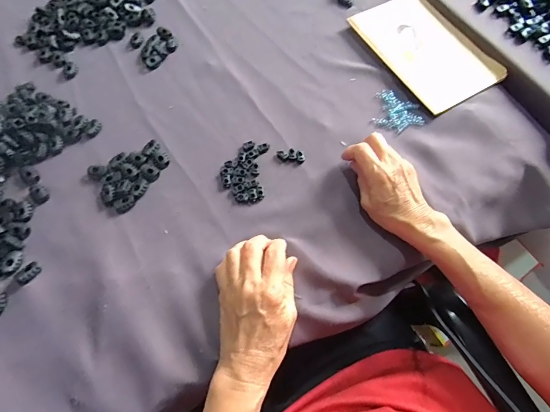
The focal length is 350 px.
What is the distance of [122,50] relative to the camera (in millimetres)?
506

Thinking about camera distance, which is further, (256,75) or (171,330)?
(256,75)

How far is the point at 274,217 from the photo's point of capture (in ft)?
1.334

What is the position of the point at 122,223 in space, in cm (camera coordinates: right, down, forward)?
(-16.7, 1.7, 41.0)

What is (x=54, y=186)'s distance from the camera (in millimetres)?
432

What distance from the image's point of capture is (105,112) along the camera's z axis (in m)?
0.465

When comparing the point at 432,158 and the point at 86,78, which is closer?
the point at 432,158

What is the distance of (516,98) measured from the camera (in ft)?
1.529

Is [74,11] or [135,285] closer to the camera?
[135,285]

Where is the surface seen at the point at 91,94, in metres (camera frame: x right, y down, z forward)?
(-0.243, -0.152, 0.478)

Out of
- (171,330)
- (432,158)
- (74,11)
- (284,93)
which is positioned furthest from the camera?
(74,11)

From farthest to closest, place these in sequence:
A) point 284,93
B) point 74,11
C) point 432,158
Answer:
point 74,11
point 284,93
point 432,158

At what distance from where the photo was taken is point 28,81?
0.486 m

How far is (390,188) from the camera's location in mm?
365

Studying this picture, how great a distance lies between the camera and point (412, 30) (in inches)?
19.75

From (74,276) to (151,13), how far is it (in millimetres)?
392

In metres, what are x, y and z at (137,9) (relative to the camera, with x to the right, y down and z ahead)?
(-0.208, -0.302, 0.524)

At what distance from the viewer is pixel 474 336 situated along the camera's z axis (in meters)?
0.385

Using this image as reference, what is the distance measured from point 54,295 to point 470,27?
0.644 m

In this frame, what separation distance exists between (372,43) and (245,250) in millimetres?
364

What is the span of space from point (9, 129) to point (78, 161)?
8.1 cm

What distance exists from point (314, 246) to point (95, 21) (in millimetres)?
461

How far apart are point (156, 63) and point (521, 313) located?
535mm
